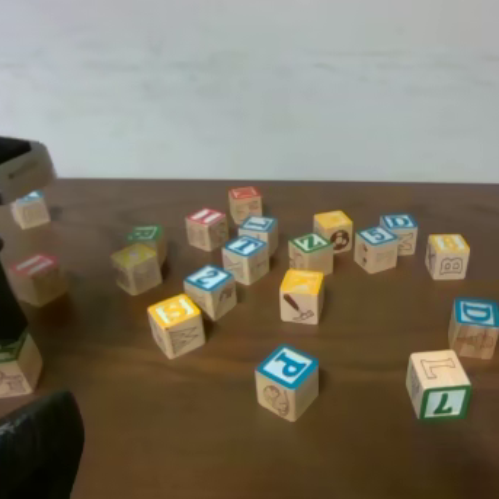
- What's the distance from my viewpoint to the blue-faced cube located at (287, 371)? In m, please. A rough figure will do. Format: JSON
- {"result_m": 0.29}
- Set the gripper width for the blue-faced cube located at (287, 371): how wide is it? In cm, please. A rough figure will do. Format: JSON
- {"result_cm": 4}
